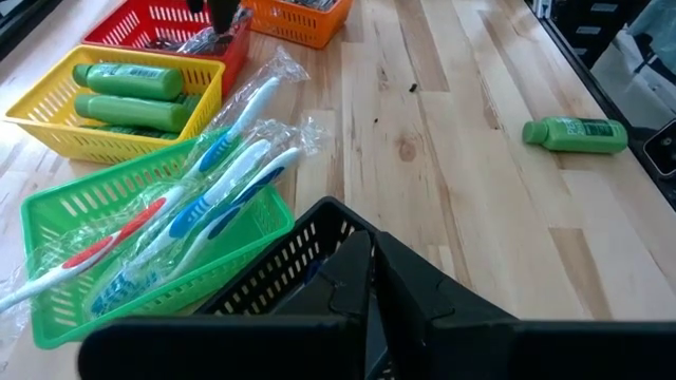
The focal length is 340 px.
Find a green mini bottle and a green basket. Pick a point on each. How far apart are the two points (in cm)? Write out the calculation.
Green mini bottle: pixel (123, 111), depth ≈ 31.8 cm
Green basket: pixel (64, 207), depth ≈ 25.7 cm
Offset in the image plane ≈ 8.8 cm
Depth offset = 31.8 - 25.7 = 6.1 cm
Distance = √(offset in the image plane² + depth offset²) = √(8.8² + 6.1²) = 10.7 cm
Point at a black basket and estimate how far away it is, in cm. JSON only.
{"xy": [266, 283], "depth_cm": 23.3}
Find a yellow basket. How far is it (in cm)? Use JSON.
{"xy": [43, 114], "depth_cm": 31.5}
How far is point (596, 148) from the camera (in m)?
0.357
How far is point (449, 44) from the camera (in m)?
0.493
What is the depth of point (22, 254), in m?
0.271
